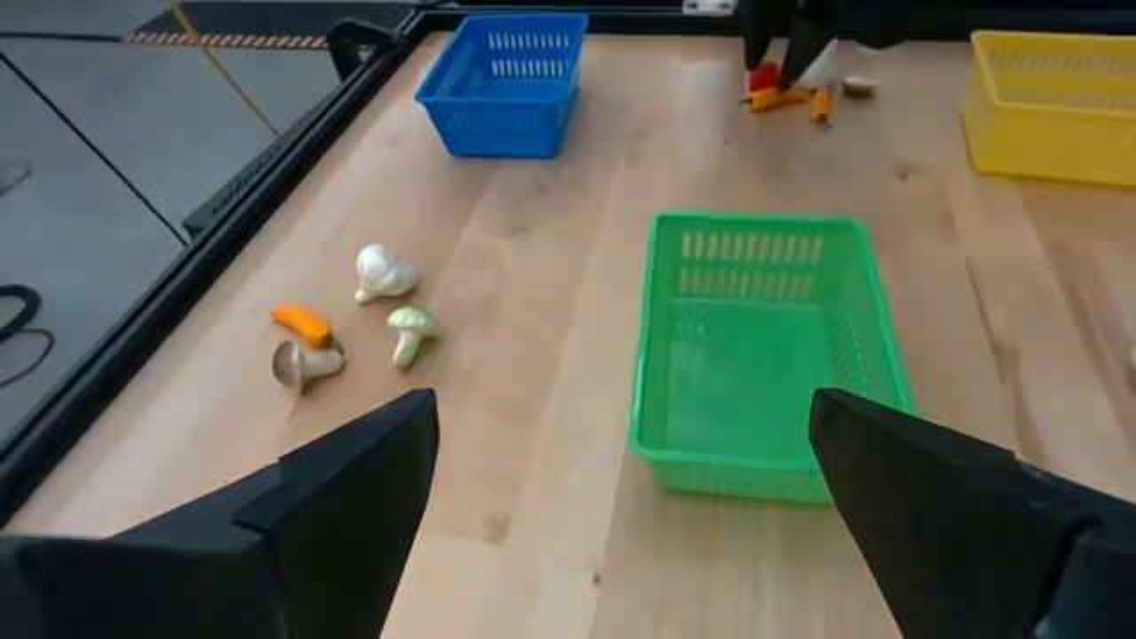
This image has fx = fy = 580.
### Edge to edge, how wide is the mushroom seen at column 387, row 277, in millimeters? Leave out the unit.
35

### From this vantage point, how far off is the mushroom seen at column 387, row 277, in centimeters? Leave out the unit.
35.4

